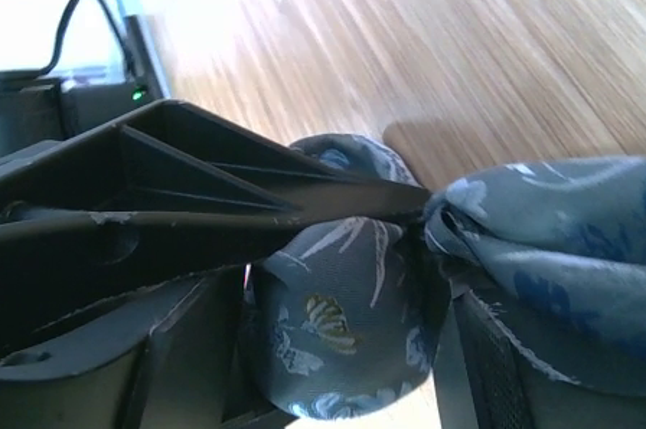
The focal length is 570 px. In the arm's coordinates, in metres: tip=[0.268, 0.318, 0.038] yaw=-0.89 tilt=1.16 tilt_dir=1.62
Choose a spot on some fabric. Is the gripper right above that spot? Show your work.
Fabric: at (638, 275)
Going straight down, the gripper lands at: (420, 237)
Gap right in the image ≈ 0.076 m
Gap up in the image ≈ 0.024 m (measured parallel to the ground, though from here the point appears below the landing spot)
Image right, in the arm's axes = (cos(yaw), sin(yaw)) = (cos(-0.89), sin(-0.89)) = (0.629, -0.777)
Image up, in the arm's axes = (-sin(yaw), cos(yaw)) = (0.777, 0.629)
Move = gap right · image right + gap up · image up = 0.076 · (0.629, -0.777) + 0.024 · (0.777, 0.629) = (0.066, -0.044) m
Target = tip + move = (0.268, 0.318) + (0.066, -0.044) = (0.334, 0.274) m
Distance to move = √(0.066² + (-0.044)²) = 0.079 m
Lined up (within 0.02 m)? 0.079 ≥ 0.02, so no
